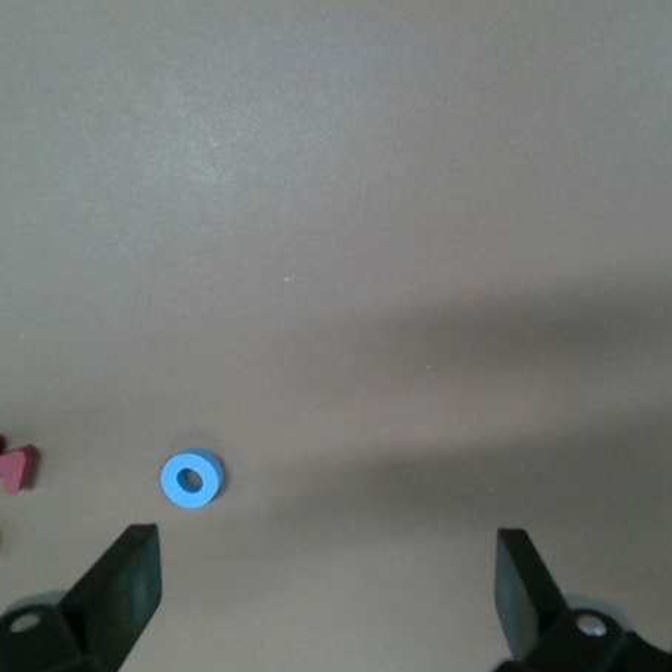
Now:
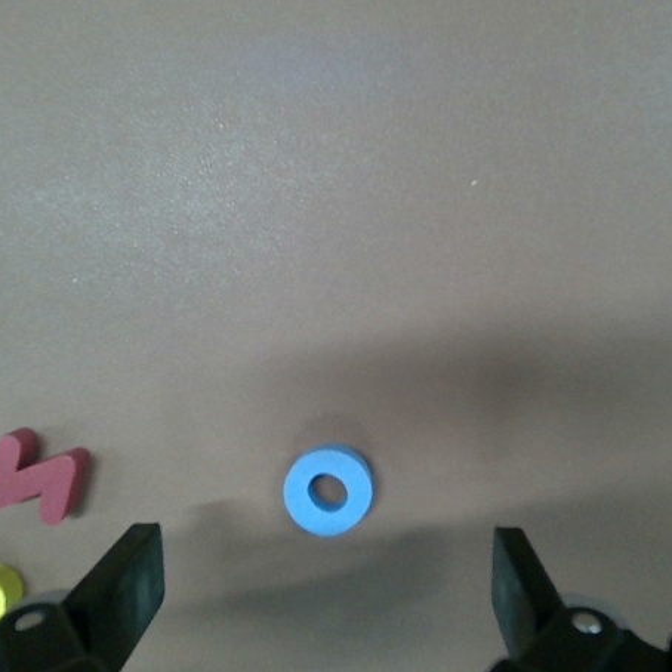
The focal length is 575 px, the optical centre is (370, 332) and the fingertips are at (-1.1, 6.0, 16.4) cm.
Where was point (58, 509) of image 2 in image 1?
[15, 485]
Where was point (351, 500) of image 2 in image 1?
[205, 486]
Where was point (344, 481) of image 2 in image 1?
[200, 474]
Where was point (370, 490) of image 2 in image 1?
[218, 480]
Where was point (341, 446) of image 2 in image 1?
[200, 450]
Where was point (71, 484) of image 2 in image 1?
[23, 470]
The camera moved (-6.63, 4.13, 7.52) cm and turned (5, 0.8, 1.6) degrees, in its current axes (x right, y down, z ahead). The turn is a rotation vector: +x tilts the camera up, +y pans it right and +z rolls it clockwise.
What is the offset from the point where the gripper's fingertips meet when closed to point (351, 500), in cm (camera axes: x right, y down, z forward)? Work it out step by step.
Same point in image 1: (205, 486)
Lens distortion: small
Corrected for the turn = (205, 486) rotated by (-5, -0.8, -1.6) degrees = (197, 547)
Disparity in x = 197 - 351 = -154 px
Pixels from centre = 197 - 370 = -173 px
Depth = (focal length × move right - pixels from centre × move ahead) / disparity = (575 × (-6.63) - (-173) × 7.52) / (-154) = (-3812.25 - (-1300.96)) / (-154) = -2511.29 / (-154) = 16.3 cm
Right of the camera = (x - centre x) × depth / focal length = (351 - 370) × 16.3 / 575 = -0.5 cm
Down from the camera = (y - centre y) × depth / focal length = (500 - 332) × 16.3 / 575 = 4.8 cm
Offset = (right, down, depth) - fingertips = (-0.5, 4.8, 16.3) - (-1.1, 6.0, 16.4) = (0.6, -1.2, -0.1) cm
Would the fingertips close on that exact spot? maybe
